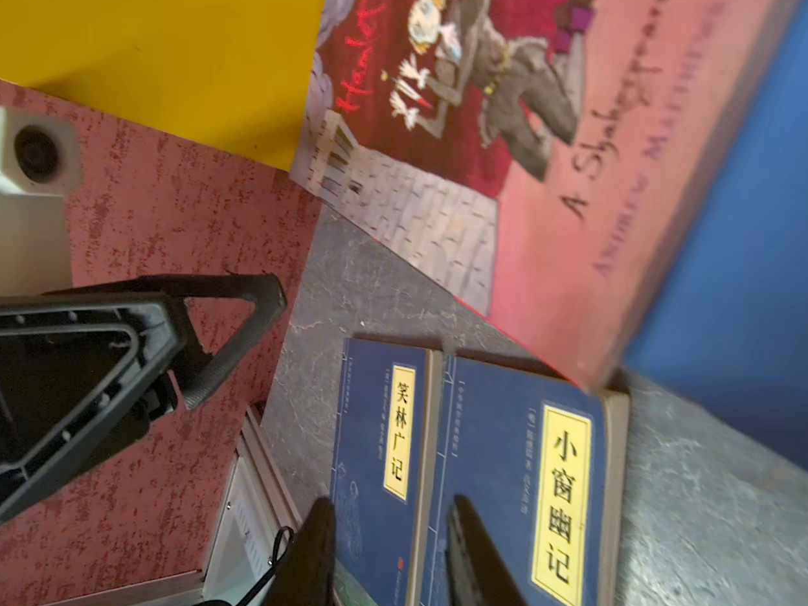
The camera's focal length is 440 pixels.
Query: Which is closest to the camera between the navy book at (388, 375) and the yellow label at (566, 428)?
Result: The yellow label is the nearer one.
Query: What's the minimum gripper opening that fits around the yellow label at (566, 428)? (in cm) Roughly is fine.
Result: Somewhere near 3 centimeters.
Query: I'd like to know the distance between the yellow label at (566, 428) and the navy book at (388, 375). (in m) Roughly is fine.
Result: It's about 0.16 meters.
